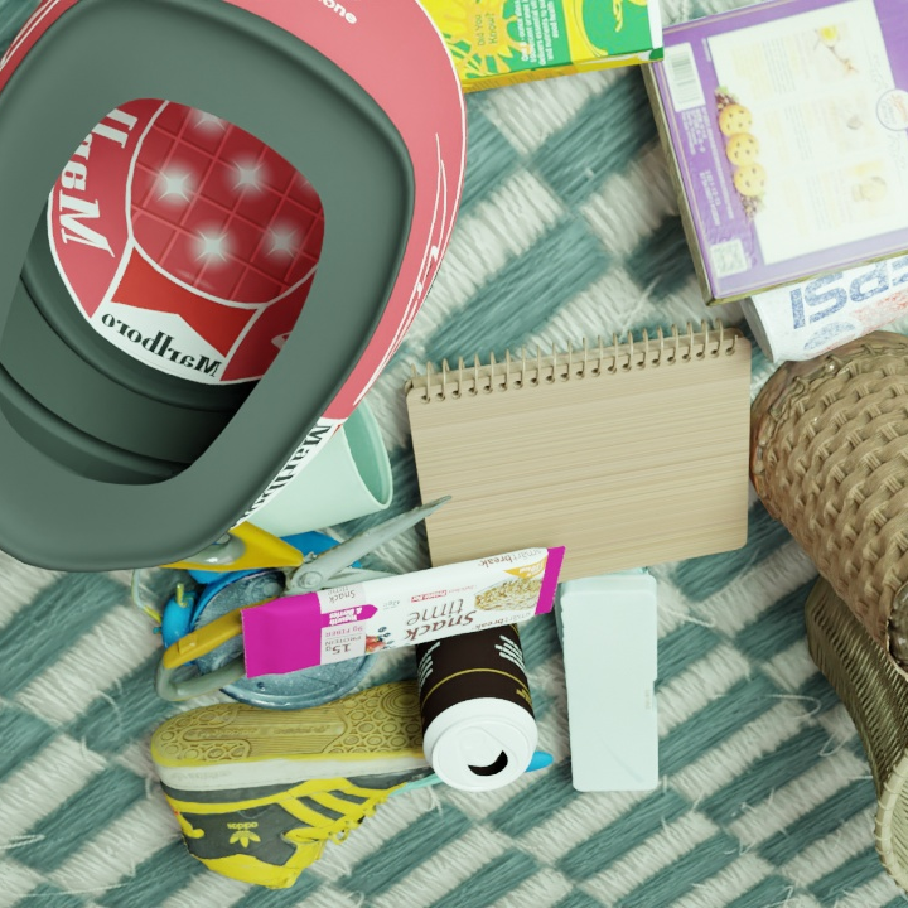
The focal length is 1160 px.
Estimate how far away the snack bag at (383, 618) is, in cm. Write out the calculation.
Endpoints: (243, 643), (557, 582)
Physical span ≈ 19.5 cm
Apparent span = √((557 − 243)² + (643 − 582)²) = 320 px
Distance from the camera = focal length × physical span ÷ apparent span = 1160 × 19.5 ÷ 320 = 70.7 cm
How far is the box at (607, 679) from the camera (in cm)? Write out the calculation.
Endpoints: (606, 574), (607, 791)
Physical span ≈ 15.6 cm
Apparent span = √((607 − 606)² + (791 − 574)²) = 217 px
Distance from the camera = focal length × physical span ÷ apparent span = 1160 × 15.6 ÷ 217 = 83.4 cm
